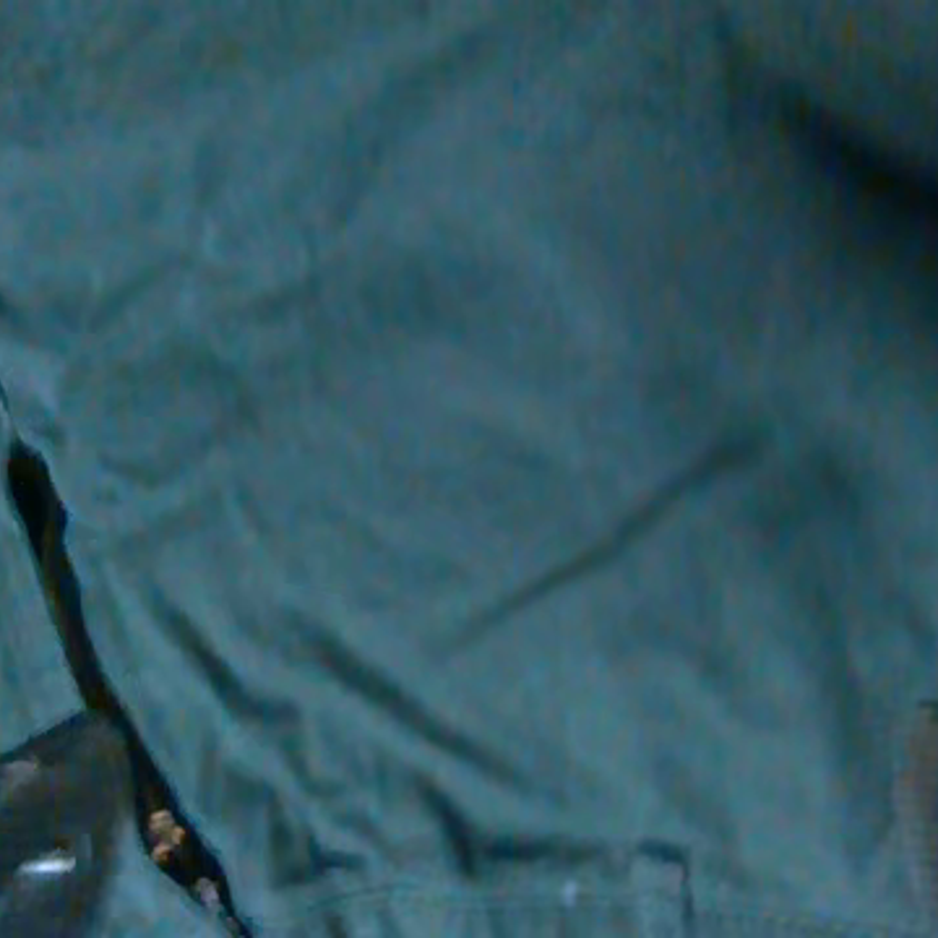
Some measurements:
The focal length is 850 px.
(1) Which horizontal and vertical shift centers the end effector on the cloth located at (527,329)?
Solution: Right 0.4 cm / up 2.1 cm.
(2) What's the forward offset of the cloth from the fingertips along the tool axis?
Solution: 10.9 cm.
